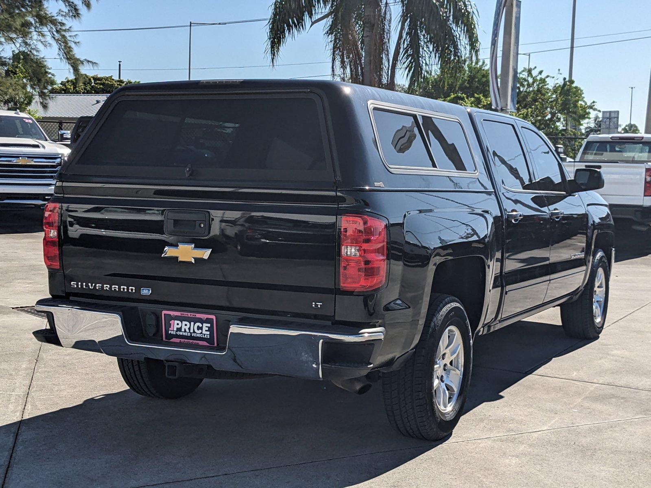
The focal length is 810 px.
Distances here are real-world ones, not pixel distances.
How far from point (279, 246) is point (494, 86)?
415 inches

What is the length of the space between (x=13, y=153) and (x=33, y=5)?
14016 mm

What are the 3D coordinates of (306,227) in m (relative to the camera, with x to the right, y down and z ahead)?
(-0.09, -0.08, 3.92)

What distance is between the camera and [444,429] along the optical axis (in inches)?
184

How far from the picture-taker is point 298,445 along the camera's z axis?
458 centimetres

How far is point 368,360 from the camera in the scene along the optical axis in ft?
12.8

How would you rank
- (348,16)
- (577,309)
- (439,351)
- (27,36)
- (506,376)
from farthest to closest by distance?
(27,36)
(348,16)
(577,309)
(506,376)
(439,351)

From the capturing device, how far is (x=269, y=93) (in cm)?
426

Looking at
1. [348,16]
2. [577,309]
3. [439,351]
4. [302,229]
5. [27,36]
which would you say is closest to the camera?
[302,229]

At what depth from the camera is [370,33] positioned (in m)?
19.0

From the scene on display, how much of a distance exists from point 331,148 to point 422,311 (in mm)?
1007

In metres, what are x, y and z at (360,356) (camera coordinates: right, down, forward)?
(0.17, 0.54, 3.88)

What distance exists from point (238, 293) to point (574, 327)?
436 centimetres

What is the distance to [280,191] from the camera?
4.01 m

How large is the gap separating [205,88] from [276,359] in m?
1.58

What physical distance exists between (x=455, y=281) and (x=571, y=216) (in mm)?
2084

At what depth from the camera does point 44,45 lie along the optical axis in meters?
28.1

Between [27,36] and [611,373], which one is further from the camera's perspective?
[27,36]

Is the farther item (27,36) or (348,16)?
(27,36)

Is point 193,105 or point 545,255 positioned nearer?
point 193,105

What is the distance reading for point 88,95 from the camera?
64250mm

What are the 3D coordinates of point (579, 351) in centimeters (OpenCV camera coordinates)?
(221, 94, 703)

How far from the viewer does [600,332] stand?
7.70m
